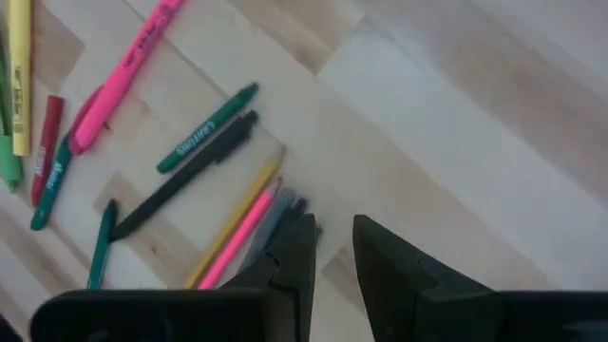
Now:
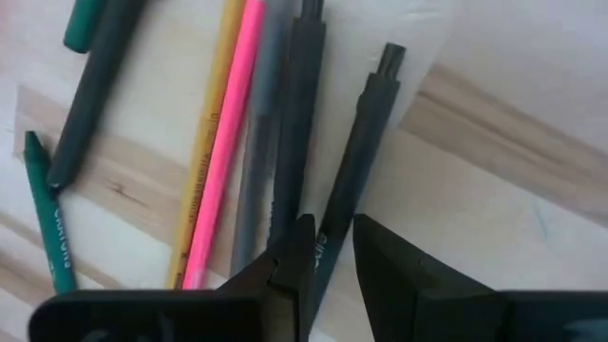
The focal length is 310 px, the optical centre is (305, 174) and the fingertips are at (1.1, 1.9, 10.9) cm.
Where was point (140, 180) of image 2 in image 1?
[168, 249]
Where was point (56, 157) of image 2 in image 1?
[126, 220]
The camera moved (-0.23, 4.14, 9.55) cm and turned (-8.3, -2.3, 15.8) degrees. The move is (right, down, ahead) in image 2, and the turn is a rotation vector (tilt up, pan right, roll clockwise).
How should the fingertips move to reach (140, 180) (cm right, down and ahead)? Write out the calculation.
In image 1: (168, 249)
Lens distortion: small
With the camera's turn undone = (168, 249) rotated by (8.3, 2.3, -15.8) degrees = (205, 233)
Shift in x = 205 - 140 = 65 px
Pixels from centre = 205 - 305 = -100 px
Depth = (focal length × move right - pixels from centre × move ahead) / shift = (310 × (-0.23) - (-100) × 9.55) / 65 = (-71.3 - (-955)) / 65 = 883.7 / 65 = 13.6 cm
Right of the camera = (x - centre x) × depth / focal length = (140 - 305) × 13.6 / 310 = -7.2 cm
Down from the camera = (y - centre y) × depth / focal length = (180 - 174) × 13.6 / 310 = 0.3 cm
From the fingertips = (right, down, depth) - fingertips = (-7.2, 0.3, 13.6) - (1.1, 1.9, 10.9) = (-8.3, -1.6, 2.7) cm
If I closed now, would that point be between the fingertips? no
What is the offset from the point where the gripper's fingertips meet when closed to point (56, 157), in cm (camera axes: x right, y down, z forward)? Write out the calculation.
In image 1: (126, 220)
Lens distortion: small
With the camera's turn undone = (126, 220) rotated by (8.3, 2.3, -15.8) degrees = (158, 218)
Shift in x = 158 - 56 = 102 px
Pixels from centre = 158 - 305 = -147 px
Depth = (focal length × move right - pixels from centre × move ahead) / shift = (310 × (-0.23) - (-147) × 9.55) / 102 = (-71.3 - (-1403.85)) / 102 = 1332.55 / 102 = 13.1 cm
Right of the camera ≈ -10.7 cm
Down from the camera ≈ -0.7 cm
From the fingertips = (right, down, depth) - fingertips = (-10.7, -0.7, 13.1) - (1.1, 1.9, 10.9) = (-11.8, -2.6, 2.2) cm
If I closed now, would that point be between the fingertips? no
